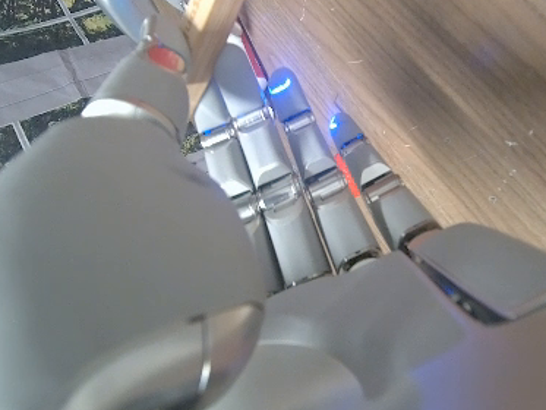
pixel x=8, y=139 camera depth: 68.6cm.
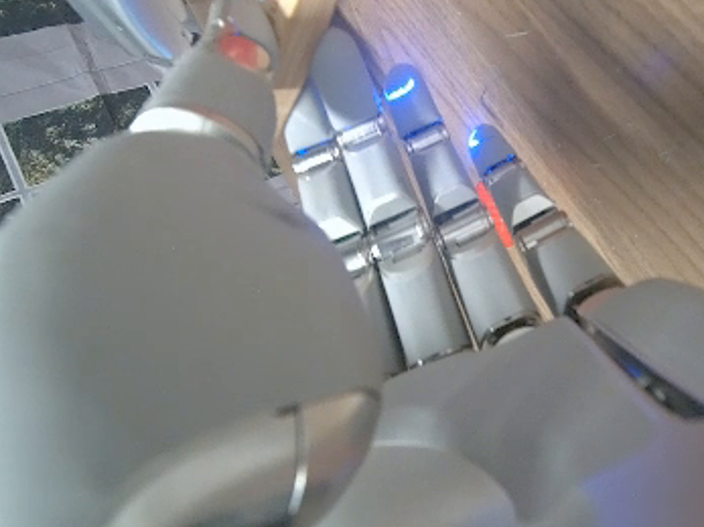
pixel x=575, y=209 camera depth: 22.6cm.
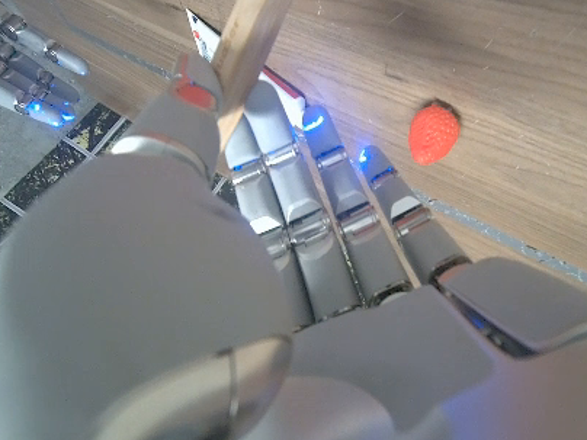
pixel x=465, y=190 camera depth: 31.8cm.
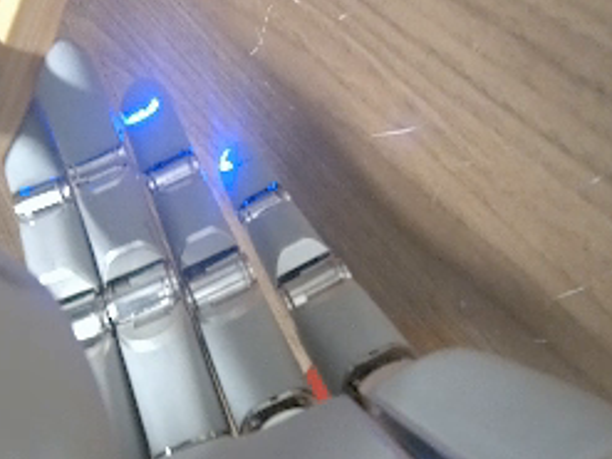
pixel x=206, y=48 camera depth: 25.7cm.
